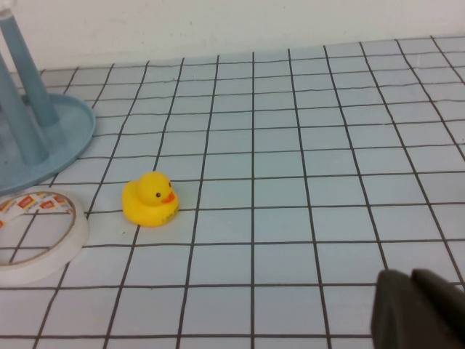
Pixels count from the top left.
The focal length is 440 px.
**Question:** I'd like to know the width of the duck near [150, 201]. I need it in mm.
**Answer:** About 43 millimetres, judging by the image.

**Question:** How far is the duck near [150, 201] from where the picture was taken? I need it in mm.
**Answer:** That's 328 millimetres.

